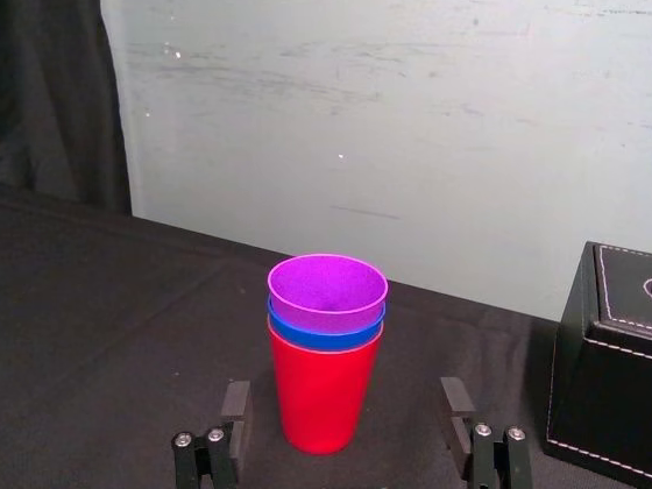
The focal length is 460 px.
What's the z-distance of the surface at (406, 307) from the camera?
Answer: Estimated at 42.4 centimeters.
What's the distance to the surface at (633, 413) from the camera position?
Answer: Maybe 24.5 centimeters.
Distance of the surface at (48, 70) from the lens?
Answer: Depth: 79.3 centimeters.
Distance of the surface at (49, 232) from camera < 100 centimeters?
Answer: Yes
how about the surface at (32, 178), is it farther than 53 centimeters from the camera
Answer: Yes
